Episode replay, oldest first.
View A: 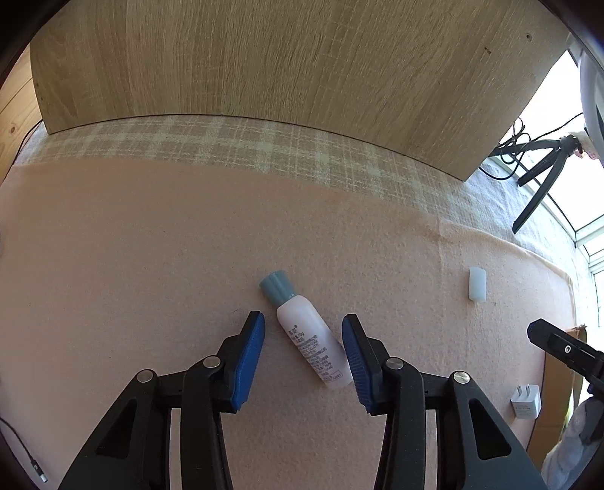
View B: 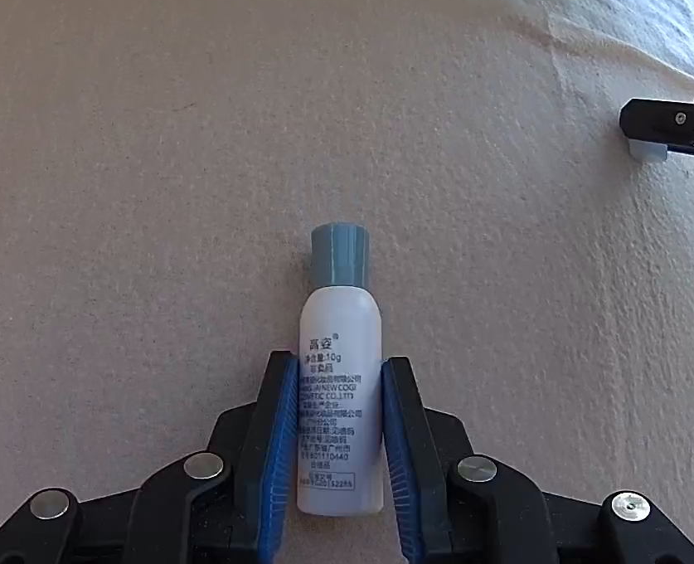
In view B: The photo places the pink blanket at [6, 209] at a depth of 12.0 cm.
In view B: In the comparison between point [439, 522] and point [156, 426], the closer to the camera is point [439, 522].
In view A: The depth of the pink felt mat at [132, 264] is 12.2 cm.
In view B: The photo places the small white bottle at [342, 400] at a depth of 11.3 cm.
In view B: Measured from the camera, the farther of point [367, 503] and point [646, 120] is point [646, 120].
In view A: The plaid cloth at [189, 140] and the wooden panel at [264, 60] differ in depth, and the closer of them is the wooden panel.
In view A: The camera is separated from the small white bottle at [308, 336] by 11.7 cm.
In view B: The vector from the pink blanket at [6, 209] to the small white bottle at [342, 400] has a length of 10.5 cm.
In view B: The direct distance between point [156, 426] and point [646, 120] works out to 23.5 cm.
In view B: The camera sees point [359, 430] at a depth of 11.2 cm.
